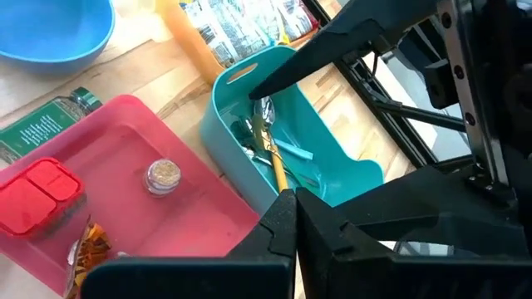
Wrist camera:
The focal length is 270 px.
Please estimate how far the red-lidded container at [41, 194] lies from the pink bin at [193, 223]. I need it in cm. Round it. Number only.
18
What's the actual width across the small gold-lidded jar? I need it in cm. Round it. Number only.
5
